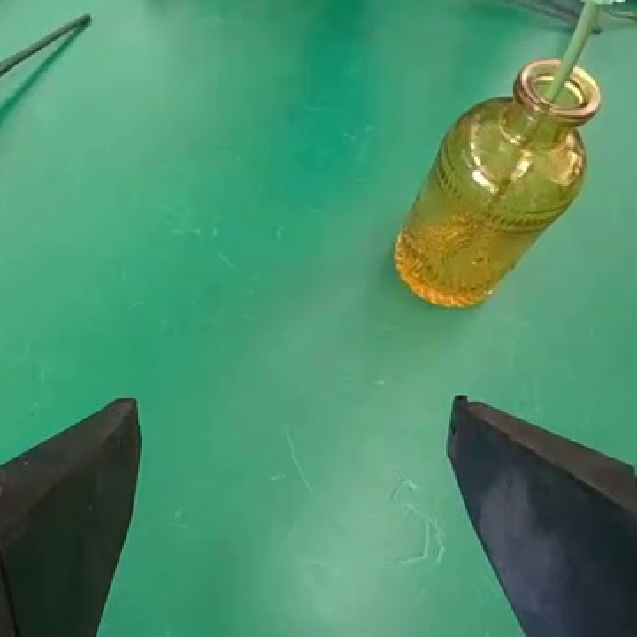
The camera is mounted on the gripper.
To grasp the yellow vase, what opening width is needed?

The yellow vase has a width of 0.062 m.

How long is the yellow vase at its longest point?

End to end, the yellow vase spans about 0.128 m.

